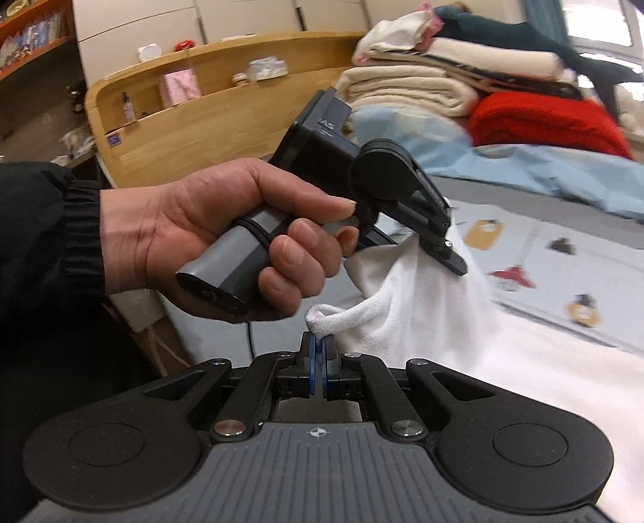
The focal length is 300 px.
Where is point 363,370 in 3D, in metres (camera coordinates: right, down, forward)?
(0.014, 0.031, 0.088)

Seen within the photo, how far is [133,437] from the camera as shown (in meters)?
0.047

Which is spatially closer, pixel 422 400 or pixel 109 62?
pixel 422 400

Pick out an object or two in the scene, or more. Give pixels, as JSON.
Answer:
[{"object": "white knit garment", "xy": [422, 322]}]

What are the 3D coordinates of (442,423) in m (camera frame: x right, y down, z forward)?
(0.030, 0.037, 0.062)

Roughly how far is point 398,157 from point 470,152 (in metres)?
0.842

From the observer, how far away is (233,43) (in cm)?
87.4

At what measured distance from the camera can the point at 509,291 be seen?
40.3cm

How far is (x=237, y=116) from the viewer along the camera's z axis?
0.997m

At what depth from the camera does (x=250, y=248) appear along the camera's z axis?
0.174 meters

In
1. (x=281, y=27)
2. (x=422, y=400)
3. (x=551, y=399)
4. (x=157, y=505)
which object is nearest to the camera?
(x=157, y=505)

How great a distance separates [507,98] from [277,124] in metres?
0.856

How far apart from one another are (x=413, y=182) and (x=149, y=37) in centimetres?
119.9

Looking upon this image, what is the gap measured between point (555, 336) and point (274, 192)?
15.10 inches

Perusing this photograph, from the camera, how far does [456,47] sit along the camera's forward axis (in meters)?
0.776

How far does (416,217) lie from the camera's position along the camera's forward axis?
9.19 inches

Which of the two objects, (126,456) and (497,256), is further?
(497,256)

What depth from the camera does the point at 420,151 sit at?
0.918 m
